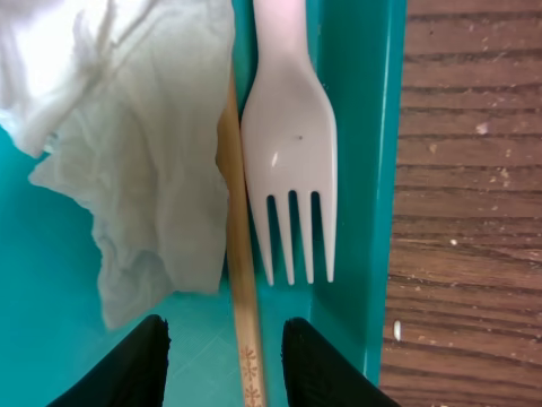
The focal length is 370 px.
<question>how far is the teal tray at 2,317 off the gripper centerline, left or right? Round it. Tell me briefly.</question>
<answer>7 cm to the left, more or less.</answer>
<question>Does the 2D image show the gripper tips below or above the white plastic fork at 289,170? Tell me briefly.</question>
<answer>The gripper tips appear below the white plastic fork at 289,170 in the 2D image.</answer>
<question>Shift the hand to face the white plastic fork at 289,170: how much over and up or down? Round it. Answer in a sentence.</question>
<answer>Translate 2 cm to the right and 4 cm up.</answer>
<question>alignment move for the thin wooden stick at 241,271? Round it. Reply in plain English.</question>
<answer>0 cm to the right and 1 cm up, then it's aligned.</answer>
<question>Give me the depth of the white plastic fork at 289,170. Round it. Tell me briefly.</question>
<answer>9 cm from the camera.</answer>
